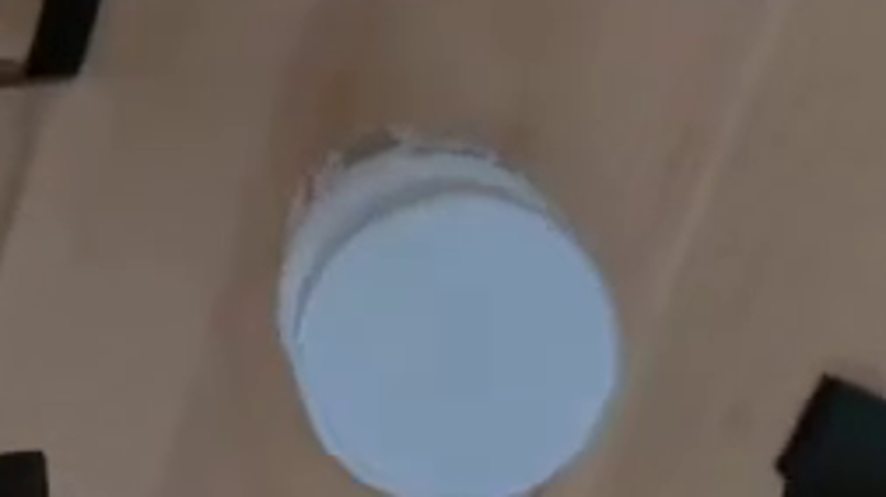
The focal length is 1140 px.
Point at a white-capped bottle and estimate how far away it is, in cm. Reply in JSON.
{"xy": [453, 330], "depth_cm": 15.1}
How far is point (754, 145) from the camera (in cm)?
24.2
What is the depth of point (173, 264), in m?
0.244
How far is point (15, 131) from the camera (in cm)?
23.7
